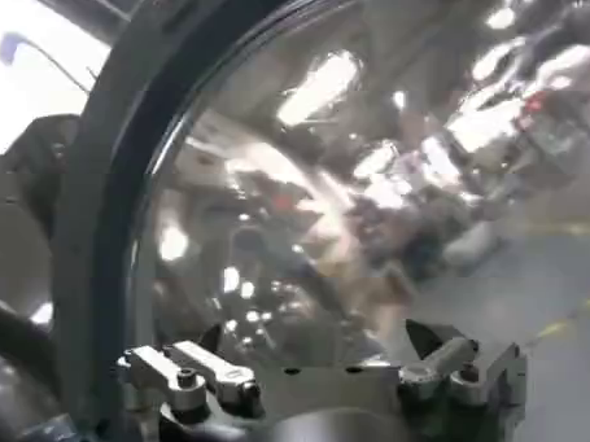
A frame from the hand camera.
Q1. State how much farther from the camera the surface at column 21, row 169 is than the surface at column 13, row 298. Roughly is fine. Write numbers in words.
A1. two hundred eighteen millimetres

Q2. Find the distance between the surface at column 46, row 125 and the camera. Roughly is fine. Write numbers in words.
A2. five hundred ninety-six millimetres

Q3. Compute the depth of the surface at column 27, row 148 in camera coordinates. Roughly is fine. Write numbers in words.
A3. five hundred eighty millimetres

Q4. distance camera the surface at column 14, row 210
Roughly is fine. Write numbers in words.
A4. four hundred twenty-two millimetres

Q5. Along the viewing direction, how far away is the surface at column 38, row 176? Roughly is fine. Write numbers in words.
A5. five hundred sixty-five millimetres

